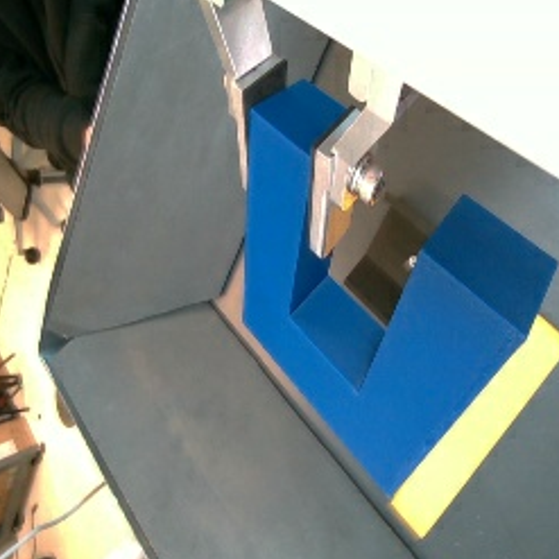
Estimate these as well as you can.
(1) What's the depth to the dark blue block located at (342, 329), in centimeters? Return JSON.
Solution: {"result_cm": 16.3}
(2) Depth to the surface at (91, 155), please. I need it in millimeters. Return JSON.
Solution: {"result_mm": 387}
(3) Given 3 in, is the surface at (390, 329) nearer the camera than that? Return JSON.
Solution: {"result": false}
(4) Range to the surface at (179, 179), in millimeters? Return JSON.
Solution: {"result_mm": 442}
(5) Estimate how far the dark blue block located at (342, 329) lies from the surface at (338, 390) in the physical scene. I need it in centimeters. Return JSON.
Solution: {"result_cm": 2.1}
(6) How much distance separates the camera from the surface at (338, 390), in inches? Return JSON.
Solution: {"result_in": 6.2}
